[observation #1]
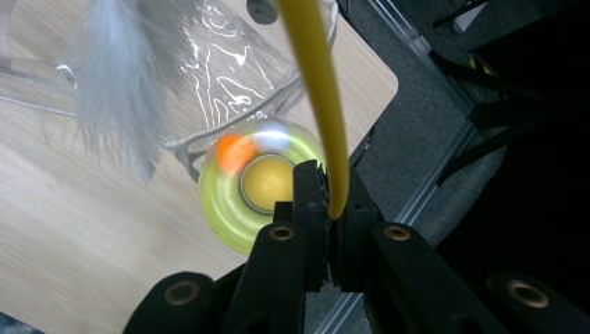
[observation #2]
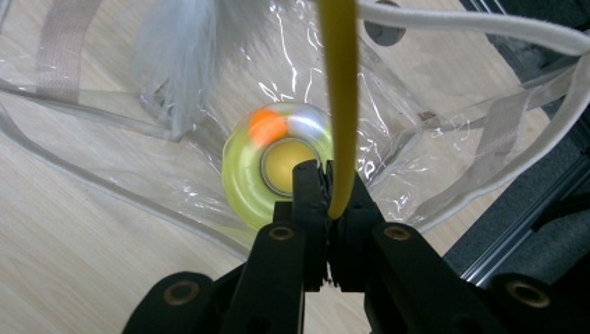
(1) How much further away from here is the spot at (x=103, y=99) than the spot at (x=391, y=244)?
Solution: Around 9.2 inches, I think.
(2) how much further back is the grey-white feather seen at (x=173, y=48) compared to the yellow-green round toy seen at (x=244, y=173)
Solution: Just about 5.6 inches.
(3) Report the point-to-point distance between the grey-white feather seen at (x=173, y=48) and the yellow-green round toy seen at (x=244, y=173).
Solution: About 8.3 inches, straight-line.
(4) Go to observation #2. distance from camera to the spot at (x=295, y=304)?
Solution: Depth: 2.0 inches.
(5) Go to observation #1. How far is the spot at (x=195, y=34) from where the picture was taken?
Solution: Looks like 16.4 inches.
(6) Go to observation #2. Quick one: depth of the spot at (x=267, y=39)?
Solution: Close to 12.5 inches.
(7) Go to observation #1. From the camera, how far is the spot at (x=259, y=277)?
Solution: I'd estimate 2.3 inches.
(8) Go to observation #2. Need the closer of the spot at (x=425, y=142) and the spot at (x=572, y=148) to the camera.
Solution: The spot at (x=425, y=142), I think.
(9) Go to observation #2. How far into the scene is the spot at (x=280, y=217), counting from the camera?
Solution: I'd estimate 3.6 inches.
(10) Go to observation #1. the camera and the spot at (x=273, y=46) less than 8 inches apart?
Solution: no
